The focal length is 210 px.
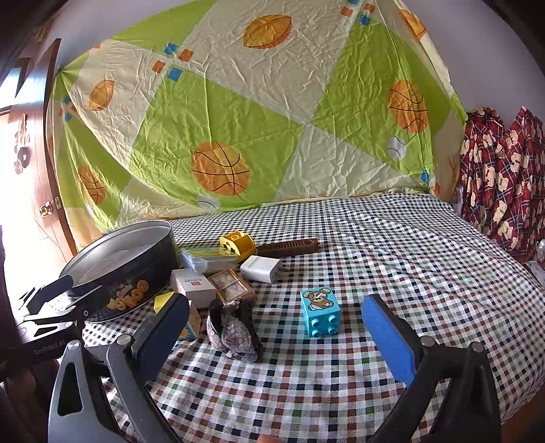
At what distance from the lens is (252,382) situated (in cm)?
14.7

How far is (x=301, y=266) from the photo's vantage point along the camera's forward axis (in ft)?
1.000

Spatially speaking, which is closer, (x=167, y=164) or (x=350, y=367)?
(x=350, y=367)

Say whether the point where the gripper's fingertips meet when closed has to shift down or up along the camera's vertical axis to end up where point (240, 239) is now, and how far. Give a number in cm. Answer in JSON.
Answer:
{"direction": "up", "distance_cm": 3.0}

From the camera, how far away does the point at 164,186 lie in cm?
55.7

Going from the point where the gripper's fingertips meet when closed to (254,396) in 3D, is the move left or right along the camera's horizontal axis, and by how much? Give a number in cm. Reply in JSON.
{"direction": "left", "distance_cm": 1.8}

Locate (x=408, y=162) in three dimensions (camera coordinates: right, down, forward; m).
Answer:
(0.378, -0.204, 0.478)

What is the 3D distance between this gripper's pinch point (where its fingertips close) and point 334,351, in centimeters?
9.5

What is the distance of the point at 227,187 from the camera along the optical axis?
21.57 inches

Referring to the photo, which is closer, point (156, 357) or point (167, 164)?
point (156, 357)

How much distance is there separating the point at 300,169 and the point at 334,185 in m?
0.104

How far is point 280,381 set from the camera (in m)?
0.145

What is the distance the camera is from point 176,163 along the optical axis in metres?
0.514

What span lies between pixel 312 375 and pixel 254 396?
0.052m

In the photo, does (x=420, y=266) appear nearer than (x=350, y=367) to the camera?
No

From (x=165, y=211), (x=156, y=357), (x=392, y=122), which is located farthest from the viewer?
(x=165, y=211)

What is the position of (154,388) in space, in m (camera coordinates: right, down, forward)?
(-0.116, 0.148, 0.135)

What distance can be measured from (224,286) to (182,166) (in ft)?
1.352

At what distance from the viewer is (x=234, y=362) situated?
6.64 inches

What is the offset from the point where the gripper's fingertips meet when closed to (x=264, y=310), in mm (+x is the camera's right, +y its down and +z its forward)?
(-14, 51, 102)

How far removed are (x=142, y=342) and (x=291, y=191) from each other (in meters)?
0.526

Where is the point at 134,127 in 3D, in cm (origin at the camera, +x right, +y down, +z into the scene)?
(-41.7, -31.9, 45.7)

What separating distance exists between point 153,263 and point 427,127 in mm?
723

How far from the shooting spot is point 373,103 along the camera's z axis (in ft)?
1.406

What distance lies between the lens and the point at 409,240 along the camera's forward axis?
316 millimetres

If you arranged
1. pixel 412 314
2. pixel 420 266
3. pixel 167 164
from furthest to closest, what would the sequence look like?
pixel 167 164
pixel 420 266
pixel 412 314

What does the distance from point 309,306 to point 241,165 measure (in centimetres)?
43.1
